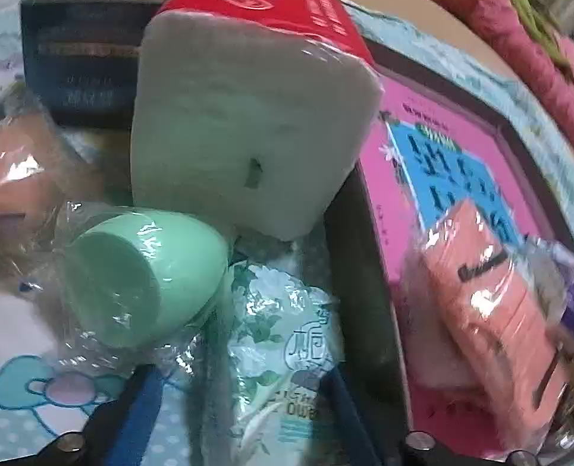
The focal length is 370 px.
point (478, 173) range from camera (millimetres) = 266
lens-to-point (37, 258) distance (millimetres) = 110
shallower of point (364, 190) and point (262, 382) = point (262, 382)
